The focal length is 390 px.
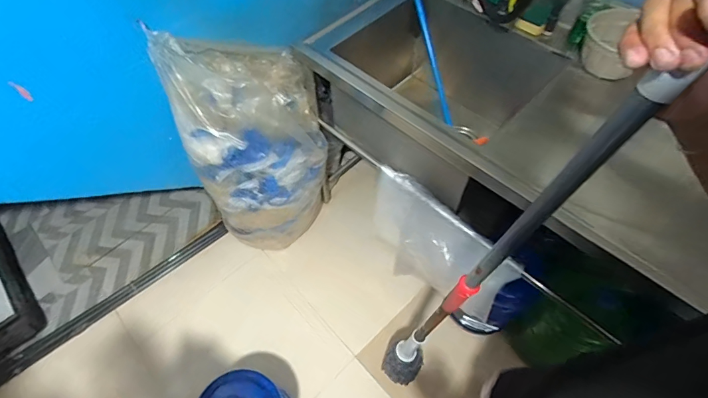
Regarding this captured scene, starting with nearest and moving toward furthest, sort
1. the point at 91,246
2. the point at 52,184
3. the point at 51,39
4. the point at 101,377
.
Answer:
the point at 51,39, the point at 52,184, the point at 101,377, the point at 91,246

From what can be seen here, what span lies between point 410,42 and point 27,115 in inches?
47.39

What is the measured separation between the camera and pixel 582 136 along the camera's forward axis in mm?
856

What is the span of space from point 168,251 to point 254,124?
92.3cm

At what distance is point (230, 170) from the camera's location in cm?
117.3

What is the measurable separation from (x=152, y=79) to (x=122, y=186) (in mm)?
391

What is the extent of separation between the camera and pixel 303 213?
1.482m

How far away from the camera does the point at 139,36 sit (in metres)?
1.060

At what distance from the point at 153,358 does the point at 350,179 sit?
1085 millimetres

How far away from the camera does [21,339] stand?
136.0cm

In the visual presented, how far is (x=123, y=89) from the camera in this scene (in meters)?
1.136

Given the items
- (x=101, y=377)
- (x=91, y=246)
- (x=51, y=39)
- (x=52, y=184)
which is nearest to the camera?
(x=51, y=39)

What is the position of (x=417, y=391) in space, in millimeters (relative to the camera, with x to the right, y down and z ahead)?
(222, 680, 1404)

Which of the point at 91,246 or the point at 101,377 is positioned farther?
the point at 91,246

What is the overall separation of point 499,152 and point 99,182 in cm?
120.3

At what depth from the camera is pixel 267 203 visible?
1288 mm

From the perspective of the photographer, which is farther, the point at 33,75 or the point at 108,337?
the point at 108,337

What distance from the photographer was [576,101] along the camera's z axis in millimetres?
975

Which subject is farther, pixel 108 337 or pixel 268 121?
pixel 108 337

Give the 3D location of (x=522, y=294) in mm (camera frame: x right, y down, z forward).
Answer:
(489, 279, 1162)

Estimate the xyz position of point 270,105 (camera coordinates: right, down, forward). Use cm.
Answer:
(-23.2, -26.2, 107.1)

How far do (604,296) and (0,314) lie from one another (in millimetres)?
2005

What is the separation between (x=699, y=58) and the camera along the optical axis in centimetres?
26.5
